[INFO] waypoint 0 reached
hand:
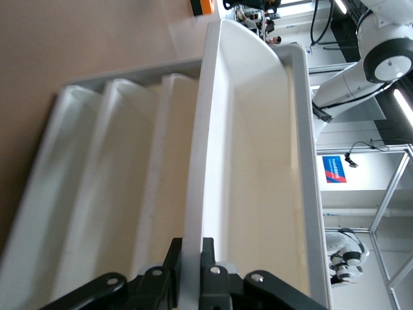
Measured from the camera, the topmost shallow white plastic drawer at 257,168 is 30.9cm away.
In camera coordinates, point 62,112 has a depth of 28.9cm.
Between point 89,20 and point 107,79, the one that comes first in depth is point 107,79.
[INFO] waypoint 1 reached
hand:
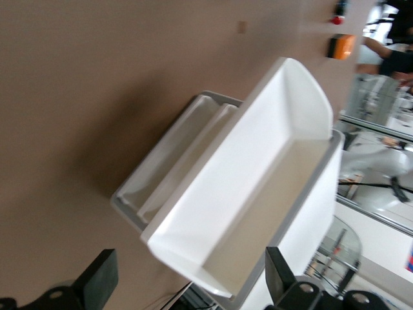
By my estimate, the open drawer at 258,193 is 38.0cm from the camera.
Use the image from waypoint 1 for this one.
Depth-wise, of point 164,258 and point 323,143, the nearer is point 164,258.
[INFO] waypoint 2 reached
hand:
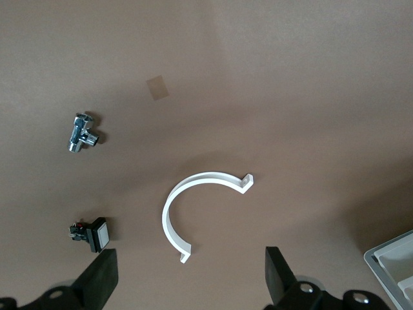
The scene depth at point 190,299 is 50.1cm.
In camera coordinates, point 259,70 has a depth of 34.1cm.
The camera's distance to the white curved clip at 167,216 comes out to 41.8cm.
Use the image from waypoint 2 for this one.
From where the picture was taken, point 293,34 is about 32.4cm away.
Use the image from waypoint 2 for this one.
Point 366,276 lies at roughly 47.5cm from the camera.
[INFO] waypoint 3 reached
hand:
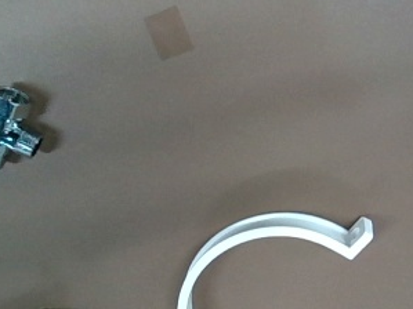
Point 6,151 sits 39.3cm from the camera.
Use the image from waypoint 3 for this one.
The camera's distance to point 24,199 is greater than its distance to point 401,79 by 6.6cm.
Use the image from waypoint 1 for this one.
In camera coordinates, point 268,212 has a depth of 36.4cm.
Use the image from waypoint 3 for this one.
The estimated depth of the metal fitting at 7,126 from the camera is 38.0cm.
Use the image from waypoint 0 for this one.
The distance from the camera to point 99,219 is 24.5cm.
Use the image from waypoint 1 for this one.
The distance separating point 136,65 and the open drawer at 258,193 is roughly 27.2cm.
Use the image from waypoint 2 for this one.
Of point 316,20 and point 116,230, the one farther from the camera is point 116,230.
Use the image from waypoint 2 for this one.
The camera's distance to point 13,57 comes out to 33.7cm.
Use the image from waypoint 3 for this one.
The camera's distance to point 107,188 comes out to 40.3cm.
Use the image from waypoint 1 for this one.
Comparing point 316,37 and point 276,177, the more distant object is point 316,37.
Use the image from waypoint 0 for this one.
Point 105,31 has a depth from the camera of 40.3cm.
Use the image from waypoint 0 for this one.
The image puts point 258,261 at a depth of 27.4cm.
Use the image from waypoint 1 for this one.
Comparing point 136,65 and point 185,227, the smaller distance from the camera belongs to point 185,227.
